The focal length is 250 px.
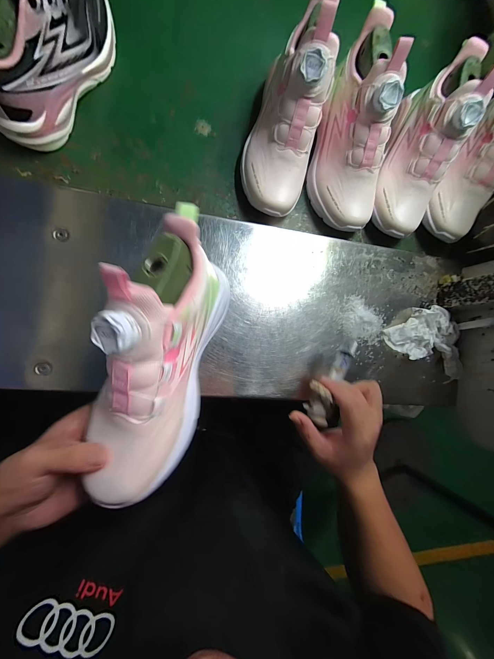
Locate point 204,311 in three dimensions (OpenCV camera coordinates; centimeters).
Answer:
(-4.0, -1.7, 23.4)

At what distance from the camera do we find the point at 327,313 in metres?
0.355

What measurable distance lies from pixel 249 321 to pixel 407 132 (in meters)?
0.354

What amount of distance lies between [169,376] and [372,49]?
430 millimetres

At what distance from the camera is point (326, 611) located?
23.7cm

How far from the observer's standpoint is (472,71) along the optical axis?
1.015 feet

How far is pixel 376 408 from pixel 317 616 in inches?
8.00

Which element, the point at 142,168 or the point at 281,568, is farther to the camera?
the point at 142,168

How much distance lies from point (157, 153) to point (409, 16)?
0.575 m

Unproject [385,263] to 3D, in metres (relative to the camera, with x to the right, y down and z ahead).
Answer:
(0.207, -0.100, 0.374)

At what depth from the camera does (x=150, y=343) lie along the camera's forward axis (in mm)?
176

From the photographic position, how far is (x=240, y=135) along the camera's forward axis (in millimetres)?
365

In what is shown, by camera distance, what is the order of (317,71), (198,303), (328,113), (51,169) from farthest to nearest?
1. (328,113)
2. (51,169)
3. (317,71)
4. (198,303)

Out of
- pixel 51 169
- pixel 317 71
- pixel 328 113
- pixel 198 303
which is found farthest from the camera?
pixel 328 113

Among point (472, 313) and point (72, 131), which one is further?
point (472, 313)

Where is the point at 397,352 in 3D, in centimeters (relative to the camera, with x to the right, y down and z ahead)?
(22.6, 3.4, 37.5)

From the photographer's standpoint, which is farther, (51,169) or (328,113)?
(328,113)

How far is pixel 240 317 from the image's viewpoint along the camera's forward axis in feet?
1.084

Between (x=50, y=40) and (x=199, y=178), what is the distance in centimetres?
18.9

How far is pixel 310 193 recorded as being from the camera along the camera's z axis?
14.85 inches

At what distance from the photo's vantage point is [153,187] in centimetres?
34.1

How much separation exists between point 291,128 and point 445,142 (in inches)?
7.96

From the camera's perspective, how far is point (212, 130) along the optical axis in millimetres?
359
